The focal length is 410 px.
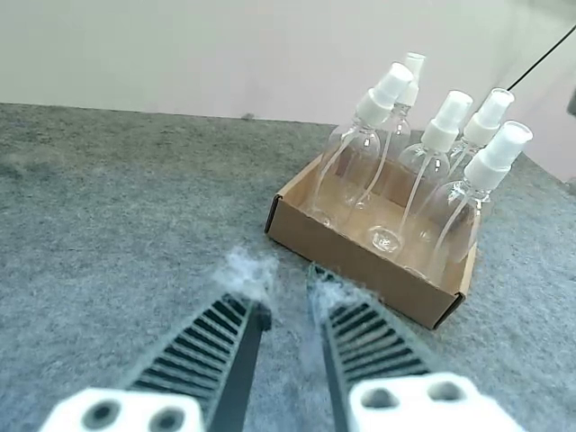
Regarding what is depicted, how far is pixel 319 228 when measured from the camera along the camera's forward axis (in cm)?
30.2

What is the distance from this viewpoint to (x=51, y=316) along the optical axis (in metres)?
0.226

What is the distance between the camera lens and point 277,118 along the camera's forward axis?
517mm

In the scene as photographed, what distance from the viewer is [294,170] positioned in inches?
17.14

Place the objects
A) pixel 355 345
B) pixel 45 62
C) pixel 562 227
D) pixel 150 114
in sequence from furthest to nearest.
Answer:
pixel 562 227
pixel 150 114
pixel 45 62
pixel 355 345

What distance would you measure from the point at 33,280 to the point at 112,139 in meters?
0.180

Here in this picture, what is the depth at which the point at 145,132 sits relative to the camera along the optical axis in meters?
0.408

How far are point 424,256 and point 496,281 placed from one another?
2.68 inches

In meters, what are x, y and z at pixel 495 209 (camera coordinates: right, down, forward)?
(0.250, -0.006, 0.494)

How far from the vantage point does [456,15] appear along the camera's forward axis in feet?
1.698

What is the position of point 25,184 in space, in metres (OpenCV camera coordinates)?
(-0.192, -0.022, 0.299)

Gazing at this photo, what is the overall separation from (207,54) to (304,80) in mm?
125

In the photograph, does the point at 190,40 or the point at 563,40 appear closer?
the point at 190,40

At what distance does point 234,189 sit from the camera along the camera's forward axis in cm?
37.6

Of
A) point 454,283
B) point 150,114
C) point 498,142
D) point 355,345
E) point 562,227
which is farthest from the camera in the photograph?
point 562,227

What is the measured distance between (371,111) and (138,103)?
0.262 meters

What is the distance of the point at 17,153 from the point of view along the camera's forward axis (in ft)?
1.062

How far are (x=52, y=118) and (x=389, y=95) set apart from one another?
30.3 centimetres

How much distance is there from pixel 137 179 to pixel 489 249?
34.3cm

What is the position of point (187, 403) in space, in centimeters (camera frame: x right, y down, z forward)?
(-1.8, 3.5, 7.5)

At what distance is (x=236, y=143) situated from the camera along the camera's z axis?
44.6 cm

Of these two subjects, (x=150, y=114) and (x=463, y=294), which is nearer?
(x=463, y=294)

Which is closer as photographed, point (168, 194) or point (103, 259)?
point (103, 259)
